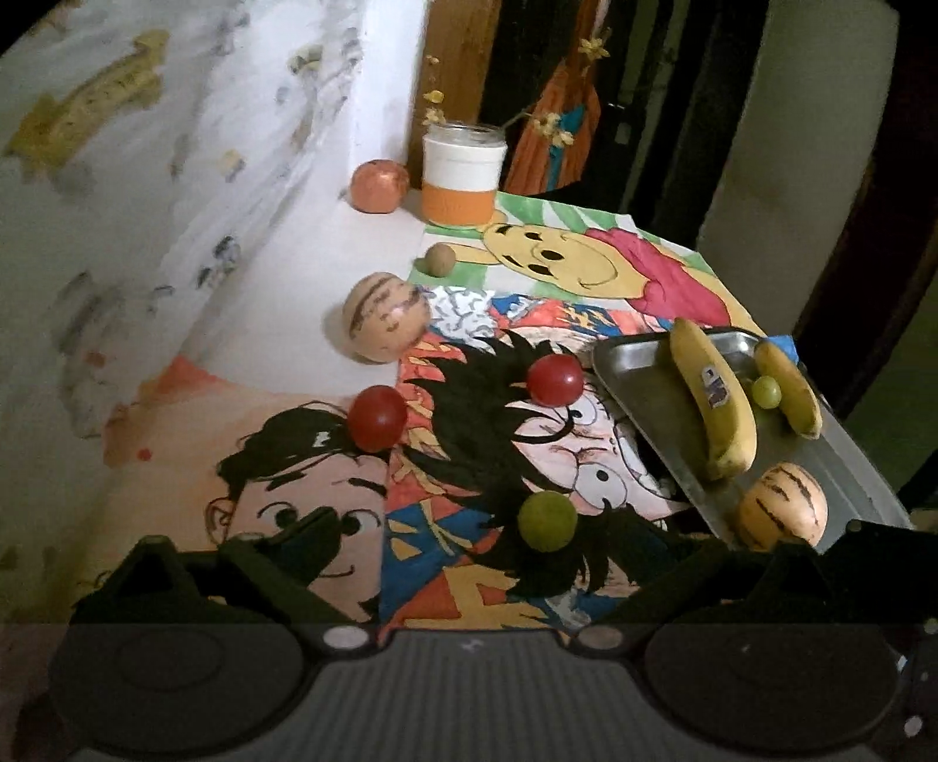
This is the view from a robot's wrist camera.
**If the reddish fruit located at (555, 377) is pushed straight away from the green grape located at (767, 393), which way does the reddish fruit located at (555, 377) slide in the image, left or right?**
Left

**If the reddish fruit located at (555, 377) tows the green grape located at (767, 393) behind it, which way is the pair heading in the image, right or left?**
Left

